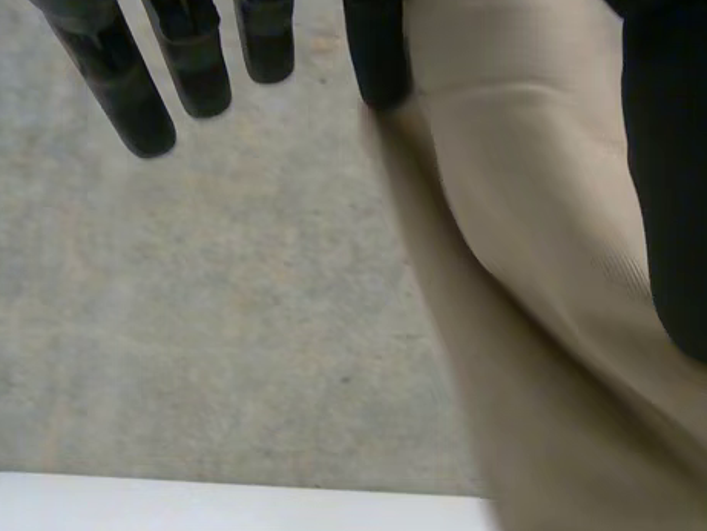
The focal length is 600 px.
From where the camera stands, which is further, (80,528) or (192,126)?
(192,126)

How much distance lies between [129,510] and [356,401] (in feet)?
0.679

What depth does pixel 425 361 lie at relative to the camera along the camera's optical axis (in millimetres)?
546

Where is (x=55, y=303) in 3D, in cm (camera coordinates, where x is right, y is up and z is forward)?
(-27.2, -3.5, 56.3)

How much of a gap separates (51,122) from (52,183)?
0.187 ft

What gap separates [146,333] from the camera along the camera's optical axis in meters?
0.557

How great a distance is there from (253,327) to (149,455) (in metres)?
0.150

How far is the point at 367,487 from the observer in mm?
540

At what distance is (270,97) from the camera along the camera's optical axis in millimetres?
563

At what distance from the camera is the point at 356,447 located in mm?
544

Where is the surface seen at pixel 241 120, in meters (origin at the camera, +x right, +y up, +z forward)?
(-0.102, 0.133, 0.564)

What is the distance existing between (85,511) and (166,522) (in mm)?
69

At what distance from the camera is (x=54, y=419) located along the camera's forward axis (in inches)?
21.91

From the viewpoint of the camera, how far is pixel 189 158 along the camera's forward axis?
1.851 ft

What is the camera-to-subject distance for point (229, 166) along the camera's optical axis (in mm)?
562

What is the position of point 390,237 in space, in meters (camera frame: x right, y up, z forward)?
(0.034, 0.026, 0.553)

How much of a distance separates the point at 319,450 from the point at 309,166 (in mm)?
260

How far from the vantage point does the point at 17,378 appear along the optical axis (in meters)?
0.561

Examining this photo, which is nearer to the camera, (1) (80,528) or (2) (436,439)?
(1) (80,528)
